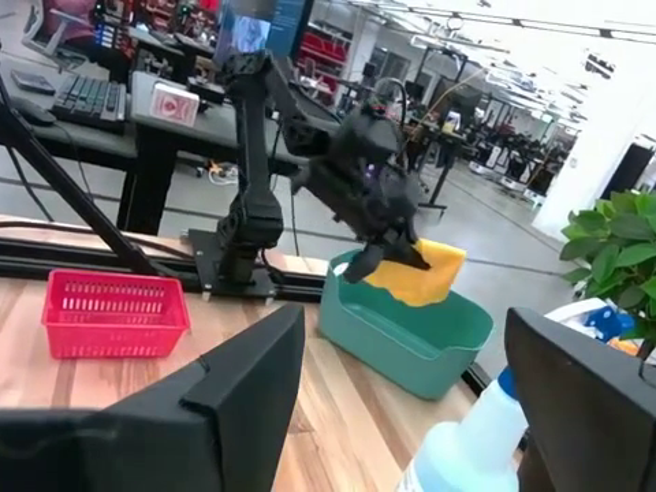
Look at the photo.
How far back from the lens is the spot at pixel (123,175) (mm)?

1163

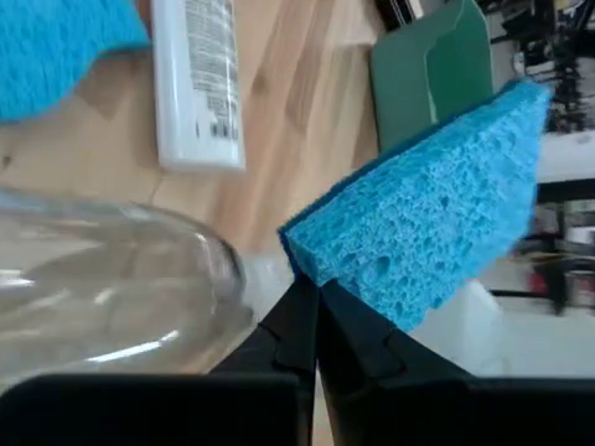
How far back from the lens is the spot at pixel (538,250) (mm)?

3375

